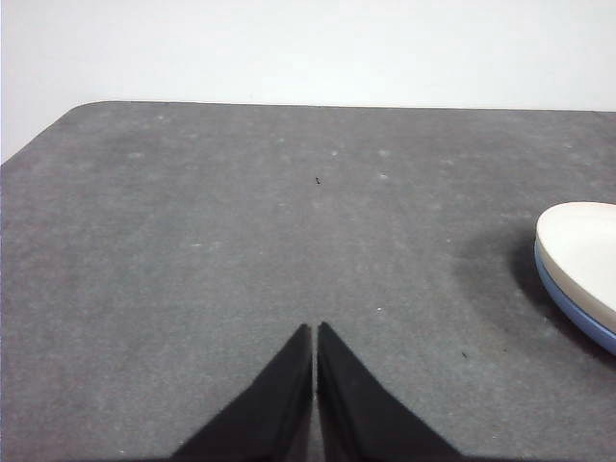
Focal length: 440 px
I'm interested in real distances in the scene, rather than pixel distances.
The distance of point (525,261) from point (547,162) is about twenty-four centimetres.
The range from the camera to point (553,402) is twenty-five centimetres.
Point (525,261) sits thirty-seven centimetres from the camera.
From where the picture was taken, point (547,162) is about fifty-five centimetres away.
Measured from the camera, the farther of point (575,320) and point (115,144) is point (115,144).
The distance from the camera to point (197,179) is forty-seven centimetres.
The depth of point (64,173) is forty-six centimetres.
